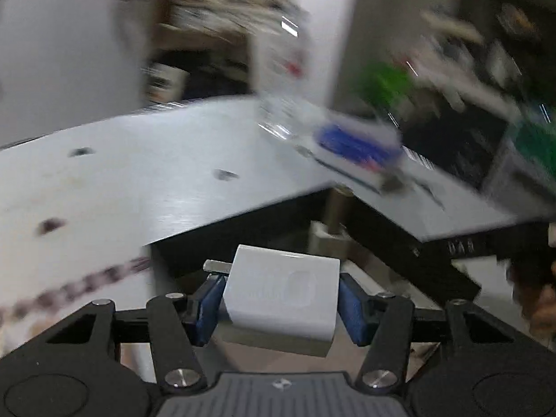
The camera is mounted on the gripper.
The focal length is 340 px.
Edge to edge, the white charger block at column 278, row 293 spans 0.043 metres.
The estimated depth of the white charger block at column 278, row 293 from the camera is 0.125 metres.
